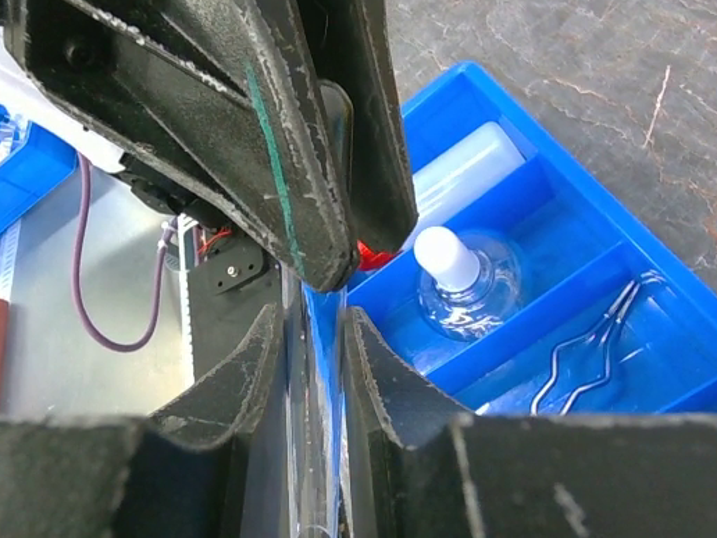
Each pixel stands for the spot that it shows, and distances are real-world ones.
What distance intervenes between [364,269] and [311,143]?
1.106ft

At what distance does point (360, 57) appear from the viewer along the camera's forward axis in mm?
106

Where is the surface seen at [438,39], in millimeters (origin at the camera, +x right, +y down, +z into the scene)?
(78, -225, 528)

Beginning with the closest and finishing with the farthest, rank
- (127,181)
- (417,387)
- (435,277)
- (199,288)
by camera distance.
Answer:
(417,387), (435,277), (127,181), (199,288)

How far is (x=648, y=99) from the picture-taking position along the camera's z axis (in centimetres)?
40.2

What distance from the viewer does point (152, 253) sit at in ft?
2.080

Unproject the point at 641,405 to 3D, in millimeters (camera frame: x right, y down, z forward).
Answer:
(166, 80, 332)

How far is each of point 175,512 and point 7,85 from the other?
445 mm

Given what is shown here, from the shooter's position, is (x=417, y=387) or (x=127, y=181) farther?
(x=127, y=181)

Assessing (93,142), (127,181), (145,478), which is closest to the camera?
(145,478)

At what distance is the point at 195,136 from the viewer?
0.356 ft

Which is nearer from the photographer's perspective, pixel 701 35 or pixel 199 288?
pixel 701 35

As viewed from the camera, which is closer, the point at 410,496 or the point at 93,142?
the point at 410,496

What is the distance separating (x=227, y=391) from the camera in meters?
0.087

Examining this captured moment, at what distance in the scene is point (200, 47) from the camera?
9.7cm

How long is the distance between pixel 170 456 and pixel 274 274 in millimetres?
486

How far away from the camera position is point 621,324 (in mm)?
350

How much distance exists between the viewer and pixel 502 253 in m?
0.353

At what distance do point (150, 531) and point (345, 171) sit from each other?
8.8 cm

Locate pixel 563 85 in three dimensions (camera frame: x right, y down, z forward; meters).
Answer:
(0.165, -0.148, 0.441)

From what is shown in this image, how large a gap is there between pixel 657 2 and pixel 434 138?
0.205 m

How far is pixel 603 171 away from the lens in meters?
0.400
